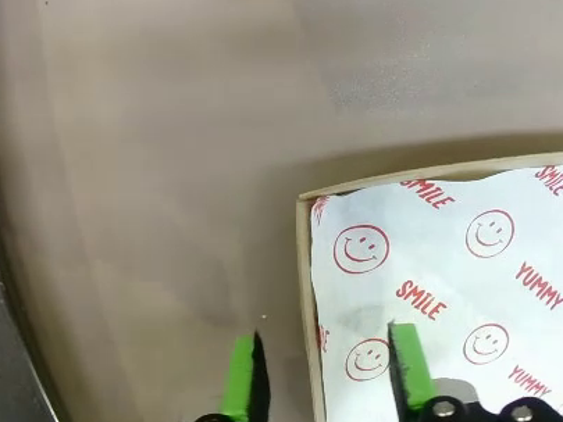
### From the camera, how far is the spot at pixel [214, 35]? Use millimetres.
About 147 mm

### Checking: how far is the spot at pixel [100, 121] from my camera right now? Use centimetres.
About 15.5 cm

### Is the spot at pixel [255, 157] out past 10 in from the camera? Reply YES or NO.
NO

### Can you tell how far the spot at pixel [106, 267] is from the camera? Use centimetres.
About 17.0 cm

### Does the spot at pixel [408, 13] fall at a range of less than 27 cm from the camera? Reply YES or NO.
YES

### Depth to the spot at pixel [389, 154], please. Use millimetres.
About 156 mm

